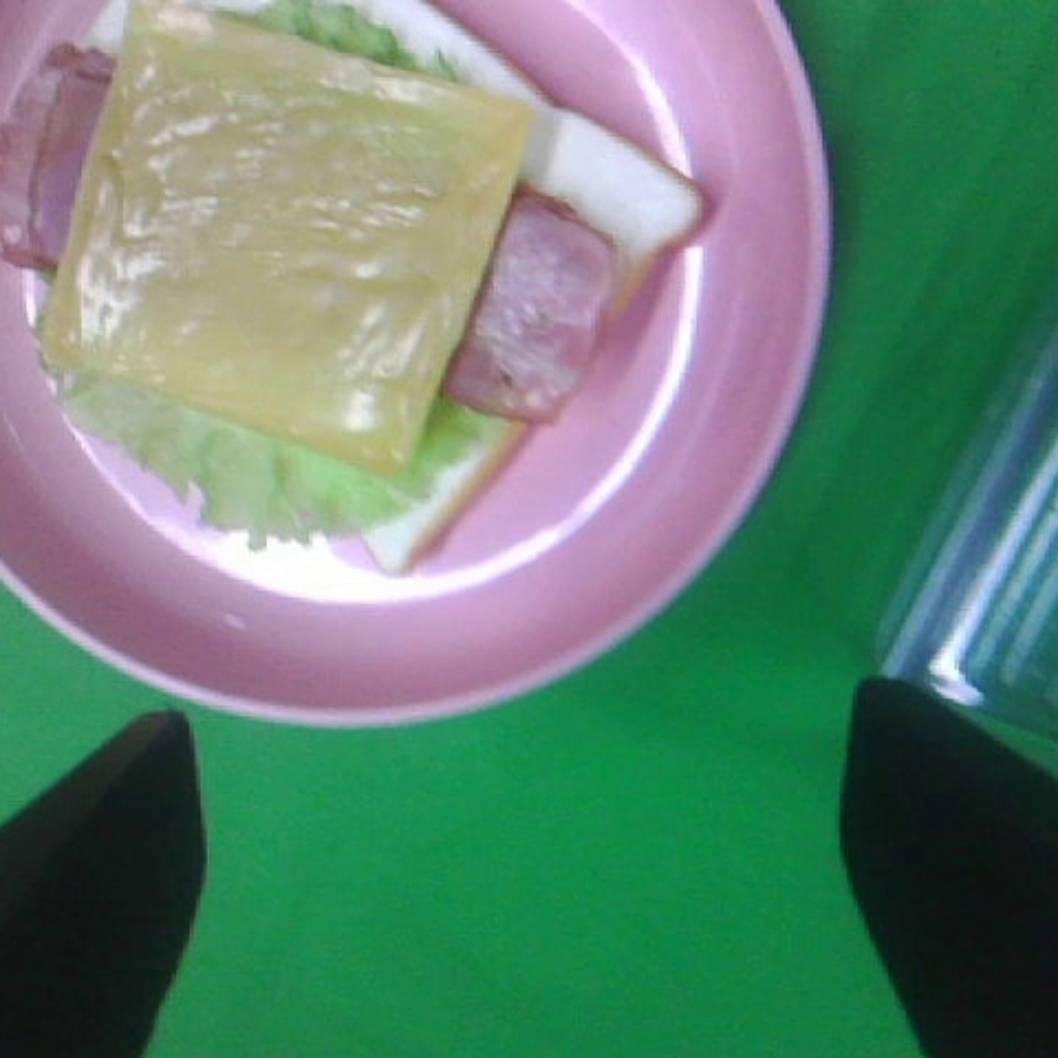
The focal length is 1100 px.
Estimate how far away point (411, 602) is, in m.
0.263
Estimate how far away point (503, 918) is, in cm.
28.2
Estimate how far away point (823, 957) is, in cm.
27.3
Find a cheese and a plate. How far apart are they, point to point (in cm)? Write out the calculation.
Cheese: at (292, 203), depth: about 23.3 cm
Plate: at (620, 497), depth: about 25.4 cm
Difference across the image: about 9.5 cm
Depth difference = 25.4 - 23.3 = 2.1 cm
Total distance = sqrt(difference across the image^2 + depth difference^2) = sqrt(9.5^2 + 2.1^2) = 9.7 cm
